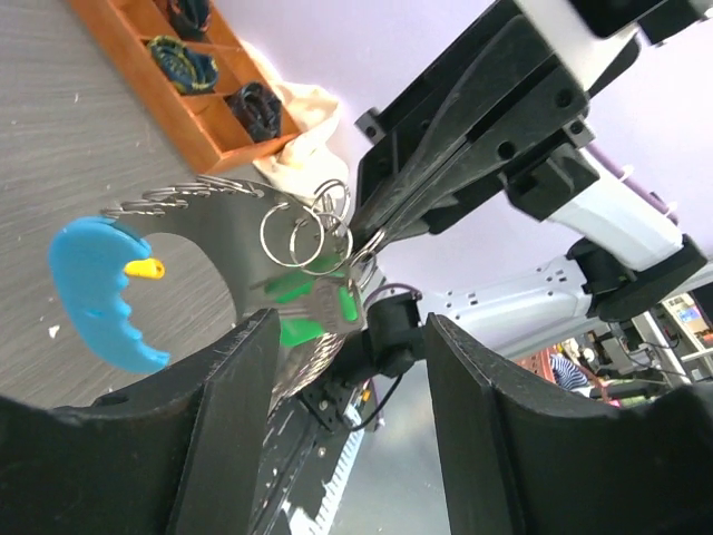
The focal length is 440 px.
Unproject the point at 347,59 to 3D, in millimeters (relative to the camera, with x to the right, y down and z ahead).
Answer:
(-17, -364, 753)

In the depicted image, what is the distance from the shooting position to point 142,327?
40.0cm

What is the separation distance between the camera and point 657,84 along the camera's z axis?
0.64 meters

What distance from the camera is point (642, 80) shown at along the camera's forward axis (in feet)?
2.12

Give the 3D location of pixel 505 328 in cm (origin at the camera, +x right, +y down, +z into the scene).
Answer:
(17.5, 6.9, 51.3)

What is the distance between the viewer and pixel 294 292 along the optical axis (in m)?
0.18

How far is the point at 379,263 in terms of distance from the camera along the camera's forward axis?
88.8cm

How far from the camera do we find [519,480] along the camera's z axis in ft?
0.21

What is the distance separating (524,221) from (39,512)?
32.22 inches

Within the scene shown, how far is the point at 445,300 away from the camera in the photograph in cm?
52.8

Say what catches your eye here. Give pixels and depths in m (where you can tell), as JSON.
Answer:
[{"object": "green key", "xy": [299, 326], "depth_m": 0.184}, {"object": "small wire rings", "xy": [306, 237]}]

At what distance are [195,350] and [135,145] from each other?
0.831 ft

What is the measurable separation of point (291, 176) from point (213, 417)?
65.7cm

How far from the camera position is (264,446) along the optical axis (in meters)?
0.45

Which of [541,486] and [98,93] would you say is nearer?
[541,486]

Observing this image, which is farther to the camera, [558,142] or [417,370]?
[417,370]

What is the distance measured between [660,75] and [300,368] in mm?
730

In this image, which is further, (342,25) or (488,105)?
(342,25)
